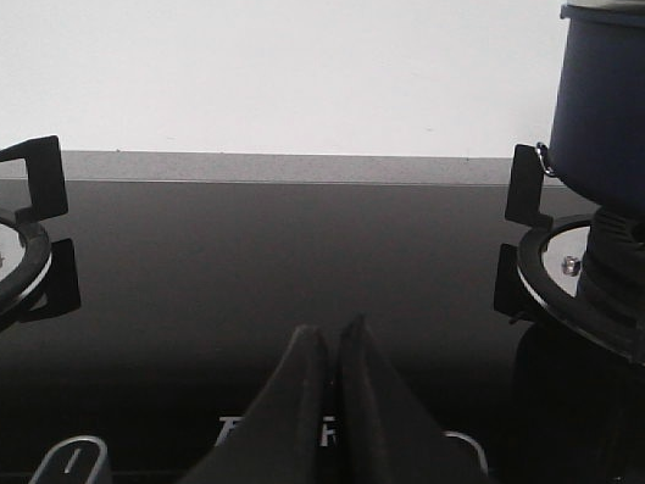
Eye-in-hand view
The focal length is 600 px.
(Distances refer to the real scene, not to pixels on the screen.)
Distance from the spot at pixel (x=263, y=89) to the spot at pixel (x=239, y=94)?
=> Estimated: 0.022 m.
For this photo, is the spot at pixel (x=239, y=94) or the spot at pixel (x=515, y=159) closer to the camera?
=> The spot at pixel (x=515, y=159) is the nearer one.
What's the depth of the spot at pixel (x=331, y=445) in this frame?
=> Its depth is about 0.111 m.
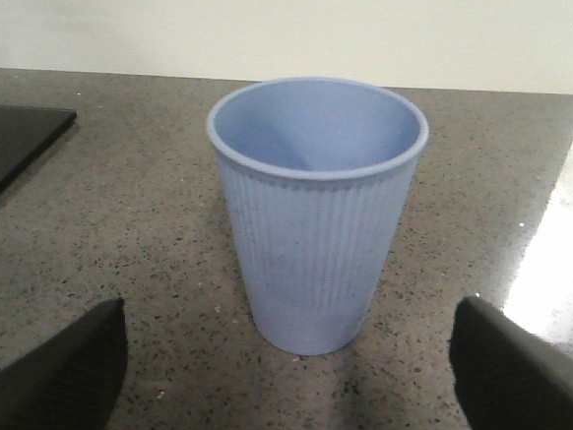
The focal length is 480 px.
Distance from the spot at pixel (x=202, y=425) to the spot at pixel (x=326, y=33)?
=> Estimated: 0.367 m.
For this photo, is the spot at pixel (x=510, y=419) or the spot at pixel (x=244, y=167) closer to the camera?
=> The spot at pixel (x=510, y=419) is the nearer one.
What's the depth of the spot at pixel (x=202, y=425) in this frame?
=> Its depth is about 0.199 m.
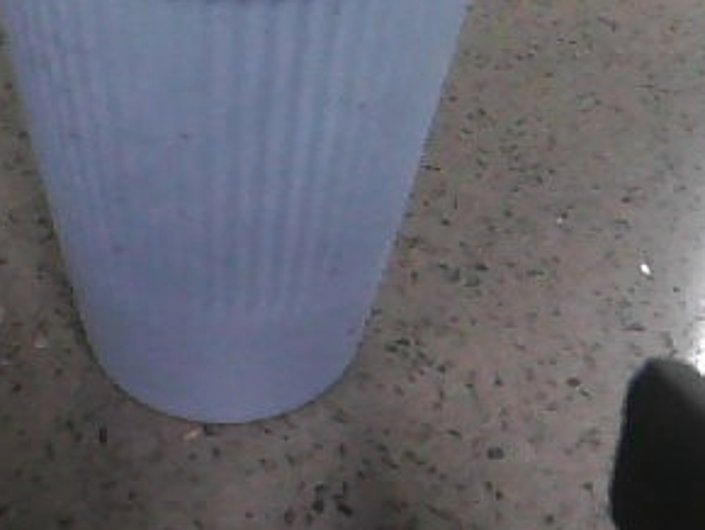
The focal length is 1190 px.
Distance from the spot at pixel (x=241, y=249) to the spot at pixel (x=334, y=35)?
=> Estimated: 0.044 m.
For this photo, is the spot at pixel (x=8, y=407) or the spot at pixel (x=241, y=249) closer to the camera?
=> The spot at pixel (x=241, y=249) is the nearer one.
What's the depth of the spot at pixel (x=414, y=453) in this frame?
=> Its depth is about 0.226 m.
